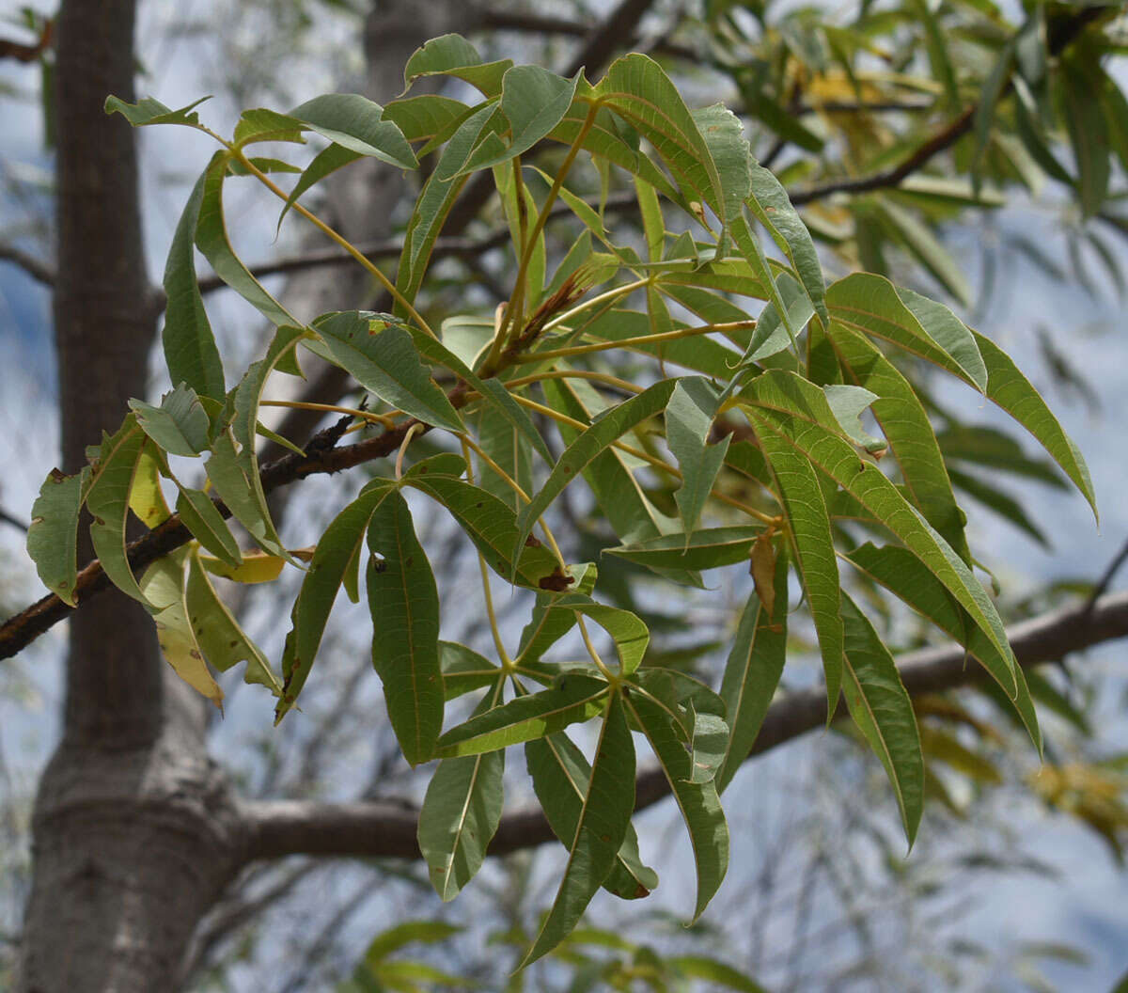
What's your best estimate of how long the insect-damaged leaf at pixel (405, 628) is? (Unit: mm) 83
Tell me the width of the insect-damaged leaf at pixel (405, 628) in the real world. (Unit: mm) 20
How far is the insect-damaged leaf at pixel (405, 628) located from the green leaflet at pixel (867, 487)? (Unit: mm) 146
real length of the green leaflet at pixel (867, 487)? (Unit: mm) 111
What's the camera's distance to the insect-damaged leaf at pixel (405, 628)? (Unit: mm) 481
